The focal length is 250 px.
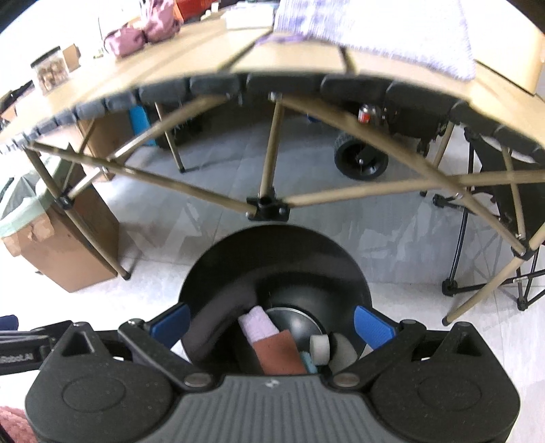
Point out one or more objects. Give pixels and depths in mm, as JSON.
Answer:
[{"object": "round black bin", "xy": [273, 259], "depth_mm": 372}]

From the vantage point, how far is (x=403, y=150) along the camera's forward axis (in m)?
0.18

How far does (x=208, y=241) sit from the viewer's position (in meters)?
0.66

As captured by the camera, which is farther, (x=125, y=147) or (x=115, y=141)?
(x=115, y=141)

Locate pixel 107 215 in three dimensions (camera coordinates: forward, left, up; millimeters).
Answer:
(644, 506, 92)

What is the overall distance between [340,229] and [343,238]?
0.104 ft

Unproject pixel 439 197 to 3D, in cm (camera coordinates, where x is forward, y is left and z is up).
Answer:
(67.9, -53.0, 15.5)

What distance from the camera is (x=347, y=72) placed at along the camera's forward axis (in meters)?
0.09

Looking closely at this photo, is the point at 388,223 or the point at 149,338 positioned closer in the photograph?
the point at 149,338

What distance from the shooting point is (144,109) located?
0.80 meters

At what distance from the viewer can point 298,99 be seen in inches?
6.55

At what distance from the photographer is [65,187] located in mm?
357

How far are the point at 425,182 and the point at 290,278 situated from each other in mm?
252

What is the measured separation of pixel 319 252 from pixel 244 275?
123mm

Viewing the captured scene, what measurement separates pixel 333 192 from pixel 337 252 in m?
0.08

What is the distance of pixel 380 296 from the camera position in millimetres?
548

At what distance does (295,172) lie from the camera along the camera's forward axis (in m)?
0.80

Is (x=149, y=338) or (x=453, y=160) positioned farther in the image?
(x=453, y=160)
